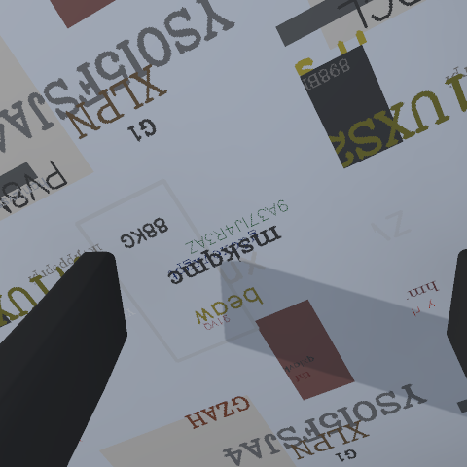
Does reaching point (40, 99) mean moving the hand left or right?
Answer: left
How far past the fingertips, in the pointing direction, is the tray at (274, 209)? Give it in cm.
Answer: 1.1 centimetres
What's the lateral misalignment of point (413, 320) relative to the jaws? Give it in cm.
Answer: 3.1 centimetres to the right
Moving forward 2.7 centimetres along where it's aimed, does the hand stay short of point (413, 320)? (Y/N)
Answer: N
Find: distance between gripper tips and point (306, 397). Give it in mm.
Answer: 41 millimetres
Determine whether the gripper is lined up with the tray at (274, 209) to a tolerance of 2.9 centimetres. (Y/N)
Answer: Y
